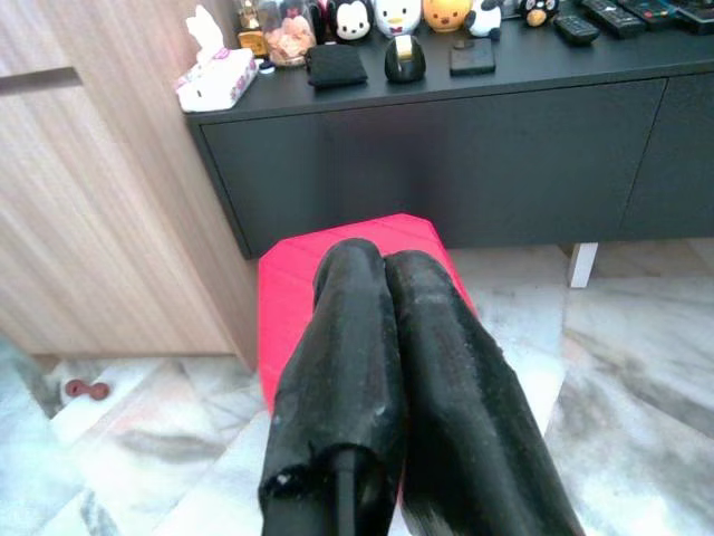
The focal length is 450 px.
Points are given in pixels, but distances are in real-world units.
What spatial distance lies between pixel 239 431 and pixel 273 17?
2.693ft

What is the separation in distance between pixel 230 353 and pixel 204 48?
598 millimetres

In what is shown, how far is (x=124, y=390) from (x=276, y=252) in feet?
2.15

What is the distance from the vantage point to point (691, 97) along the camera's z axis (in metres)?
0.66

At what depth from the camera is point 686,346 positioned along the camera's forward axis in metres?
0.90

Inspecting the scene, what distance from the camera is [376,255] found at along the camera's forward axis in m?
0.09

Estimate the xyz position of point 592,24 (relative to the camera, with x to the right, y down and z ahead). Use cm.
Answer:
(44.0, -42.5, 80.7)

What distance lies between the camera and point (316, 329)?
65 millimetres

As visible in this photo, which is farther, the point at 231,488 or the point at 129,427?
the point at 129,427

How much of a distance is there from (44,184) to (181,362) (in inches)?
20.83

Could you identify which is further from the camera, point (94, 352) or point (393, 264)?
point (94, 352)

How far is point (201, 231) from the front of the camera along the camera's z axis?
819mm

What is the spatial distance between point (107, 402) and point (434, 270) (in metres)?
1.15

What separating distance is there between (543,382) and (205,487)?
0.69m

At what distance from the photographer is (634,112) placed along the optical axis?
0.69 metres

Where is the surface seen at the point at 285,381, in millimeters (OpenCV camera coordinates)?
(-10, 17, 63)

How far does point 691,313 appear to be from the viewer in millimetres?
954

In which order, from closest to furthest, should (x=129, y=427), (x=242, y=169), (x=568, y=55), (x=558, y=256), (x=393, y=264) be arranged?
1. (x=393, y=264)
2. (x=568, y=55)
3. (x=242, y=169)
4. (x=129, y=427)
5. (x=558, y=256)

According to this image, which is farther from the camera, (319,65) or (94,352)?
(94,352)

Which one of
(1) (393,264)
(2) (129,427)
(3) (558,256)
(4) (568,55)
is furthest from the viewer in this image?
(3) (558,256)

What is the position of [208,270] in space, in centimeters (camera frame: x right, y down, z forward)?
(-26.9, 2.3, 83.4)

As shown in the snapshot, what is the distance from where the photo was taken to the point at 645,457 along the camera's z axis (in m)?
0.76

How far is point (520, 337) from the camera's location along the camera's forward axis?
978 millimetres
